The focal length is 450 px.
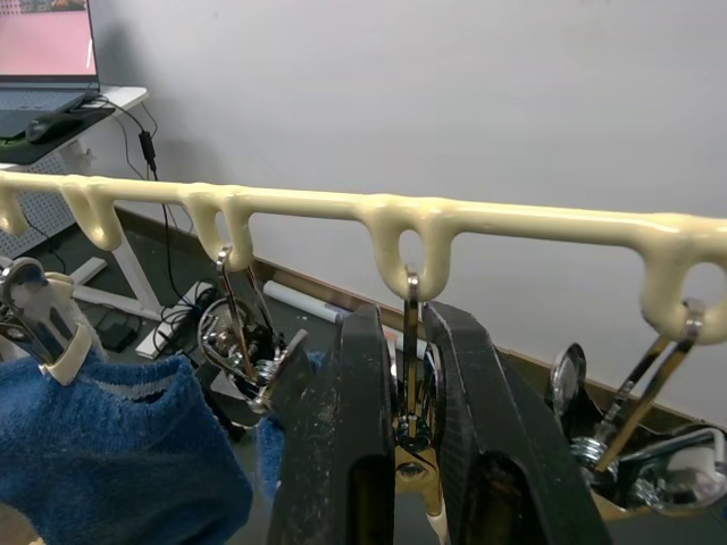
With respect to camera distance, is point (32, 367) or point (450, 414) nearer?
point (450, 414)

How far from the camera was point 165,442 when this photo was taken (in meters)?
0.161

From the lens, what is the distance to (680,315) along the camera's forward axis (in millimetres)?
80

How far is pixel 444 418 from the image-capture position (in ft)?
0.254

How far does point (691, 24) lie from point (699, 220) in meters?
0.612

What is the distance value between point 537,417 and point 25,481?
0.563 feet

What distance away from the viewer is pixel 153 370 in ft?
0.518

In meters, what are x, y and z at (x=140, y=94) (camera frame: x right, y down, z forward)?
(-0.498, -0.390, 0.971)

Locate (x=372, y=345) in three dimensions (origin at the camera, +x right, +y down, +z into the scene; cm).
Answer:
(0.1, 1.4, 8.0)

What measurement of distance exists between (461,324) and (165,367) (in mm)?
118

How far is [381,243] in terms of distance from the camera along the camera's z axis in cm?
9.1

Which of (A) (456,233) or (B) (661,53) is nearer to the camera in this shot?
(A) (456,233)

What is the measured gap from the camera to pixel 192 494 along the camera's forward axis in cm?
19.2

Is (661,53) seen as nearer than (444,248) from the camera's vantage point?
No

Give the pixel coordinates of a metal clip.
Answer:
[410,386]

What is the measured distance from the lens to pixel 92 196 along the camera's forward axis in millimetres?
119

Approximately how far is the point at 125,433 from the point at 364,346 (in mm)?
116

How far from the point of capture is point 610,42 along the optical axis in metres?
0.573
